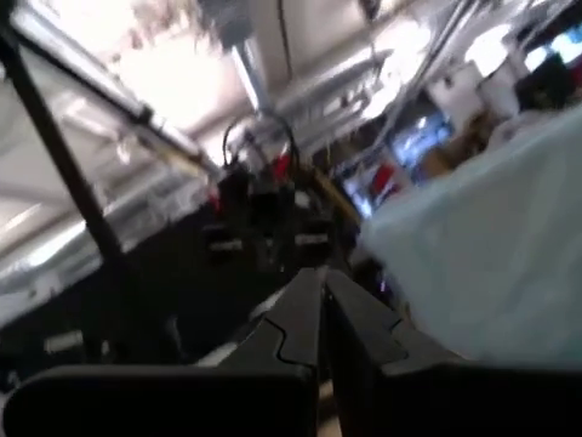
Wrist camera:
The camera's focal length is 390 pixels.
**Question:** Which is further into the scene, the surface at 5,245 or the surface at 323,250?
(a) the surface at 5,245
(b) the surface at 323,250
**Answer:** a

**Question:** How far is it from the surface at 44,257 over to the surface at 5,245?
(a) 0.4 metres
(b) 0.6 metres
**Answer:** a

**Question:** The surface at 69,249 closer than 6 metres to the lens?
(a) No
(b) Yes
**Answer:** b

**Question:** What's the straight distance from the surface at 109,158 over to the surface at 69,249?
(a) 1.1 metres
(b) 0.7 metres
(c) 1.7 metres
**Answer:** a

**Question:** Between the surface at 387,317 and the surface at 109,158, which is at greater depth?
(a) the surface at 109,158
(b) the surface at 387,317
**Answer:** a

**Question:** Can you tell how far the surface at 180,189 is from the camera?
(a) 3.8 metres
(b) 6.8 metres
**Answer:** a

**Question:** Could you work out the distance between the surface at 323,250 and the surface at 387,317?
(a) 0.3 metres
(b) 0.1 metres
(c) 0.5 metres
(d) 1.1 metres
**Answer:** c

